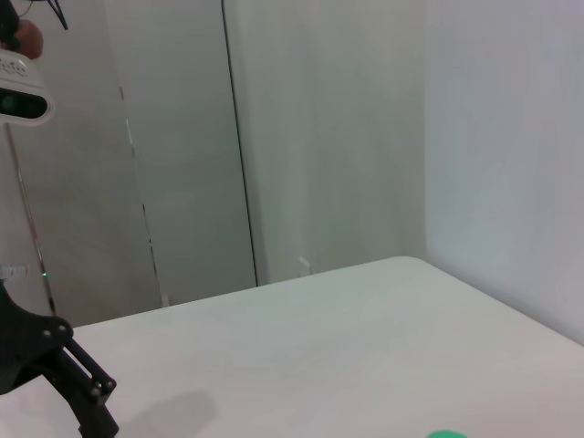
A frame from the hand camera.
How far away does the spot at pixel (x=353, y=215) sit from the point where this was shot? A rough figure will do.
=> Approximately 128 centimeters
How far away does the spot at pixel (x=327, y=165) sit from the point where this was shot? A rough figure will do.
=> Approximately 136 centimeters
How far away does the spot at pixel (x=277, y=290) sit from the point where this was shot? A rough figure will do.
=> Approximately 73 centimeters
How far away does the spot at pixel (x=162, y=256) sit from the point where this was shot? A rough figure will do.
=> Approximately 207 centimeters
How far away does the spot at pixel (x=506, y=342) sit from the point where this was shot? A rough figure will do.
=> Approximately 57 centimeters
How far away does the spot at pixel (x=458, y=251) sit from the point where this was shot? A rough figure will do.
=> Approximately 72 centimeters
